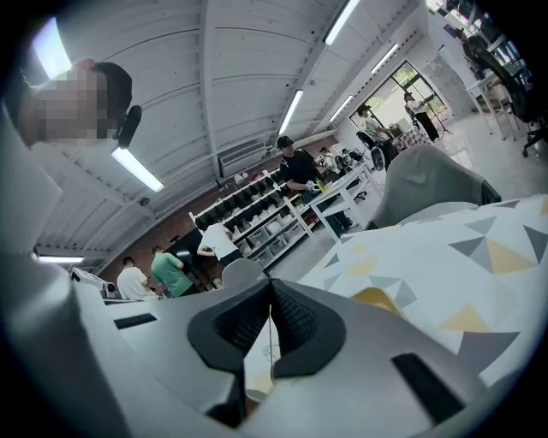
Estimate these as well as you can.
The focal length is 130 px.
Is the point at <295, 103> nearer than 4.6 m to the camera or not? (Y/N) Y
Which one is farther, camera-wise: the point at <288, 255> or the point at <245, 99>? Tell me briefly. Looks like the point at <288, 255>.
Distance between the point at <221, 204> and the point at <332, 113> please
Tell me briefly. Roughly 4.70 m.
